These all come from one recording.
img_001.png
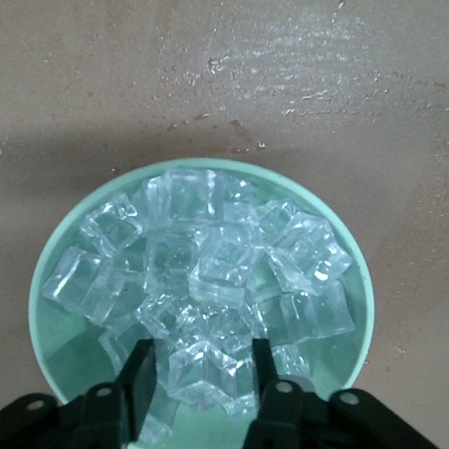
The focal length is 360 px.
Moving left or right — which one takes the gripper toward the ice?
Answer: right
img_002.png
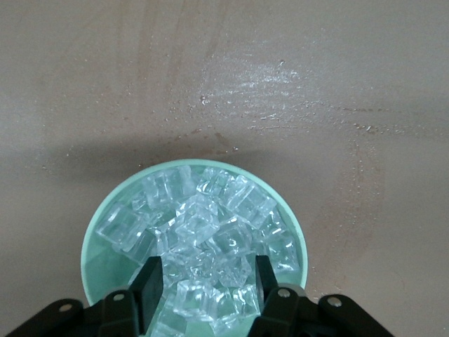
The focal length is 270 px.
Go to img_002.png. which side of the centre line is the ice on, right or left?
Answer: left
